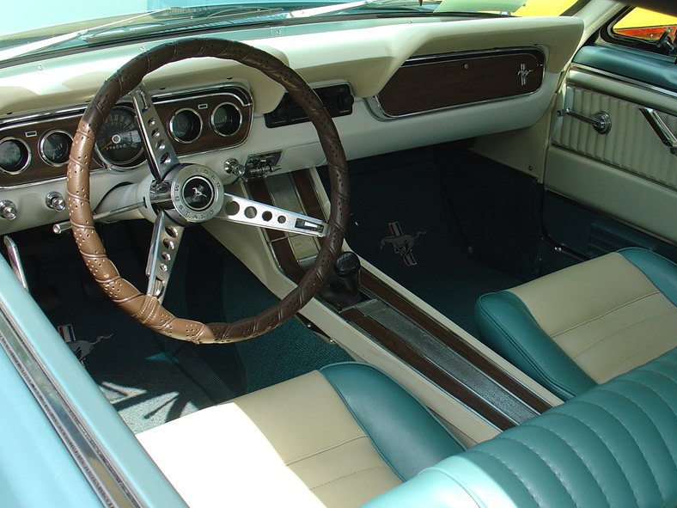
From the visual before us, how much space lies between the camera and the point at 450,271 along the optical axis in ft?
9.53

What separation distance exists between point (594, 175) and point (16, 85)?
5.57ft

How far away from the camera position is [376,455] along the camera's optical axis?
1.46m

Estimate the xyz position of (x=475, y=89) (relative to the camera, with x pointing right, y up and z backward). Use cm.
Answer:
(44, 52, -246)

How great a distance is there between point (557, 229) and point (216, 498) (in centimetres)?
171

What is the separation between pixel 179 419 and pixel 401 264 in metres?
1.53

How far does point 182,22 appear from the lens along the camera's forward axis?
6.47 ft

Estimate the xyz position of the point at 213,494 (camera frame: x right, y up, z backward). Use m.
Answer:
(-0.21, -0.41, -1.34)

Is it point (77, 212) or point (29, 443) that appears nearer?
point (29, 443)

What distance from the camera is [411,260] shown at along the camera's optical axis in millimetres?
2920

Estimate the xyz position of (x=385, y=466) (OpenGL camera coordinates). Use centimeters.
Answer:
(9, -40, -144)

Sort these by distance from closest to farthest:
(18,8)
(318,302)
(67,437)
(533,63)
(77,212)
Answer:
(67,437) < (77,212) < (18,8) < (318,302) < (533,63)

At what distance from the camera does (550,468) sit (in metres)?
0.76

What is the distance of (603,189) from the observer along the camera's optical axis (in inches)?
95.7

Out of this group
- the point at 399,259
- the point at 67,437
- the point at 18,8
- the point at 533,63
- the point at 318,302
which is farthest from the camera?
the point at 399,259

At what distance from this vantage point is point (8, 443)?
0.71 meters

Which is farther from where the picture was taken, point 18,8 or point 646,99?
point 646,99

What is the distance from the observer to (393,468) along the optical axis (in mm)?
1442

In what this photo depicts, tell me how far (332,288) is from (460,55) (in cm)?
83

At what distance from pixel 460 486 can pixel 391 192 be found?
2305 mm

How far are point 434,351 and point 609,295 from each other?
49cm

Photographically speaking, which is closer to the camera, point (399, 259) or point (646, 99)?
point (646, 99)

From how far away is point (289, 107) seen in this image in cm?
216
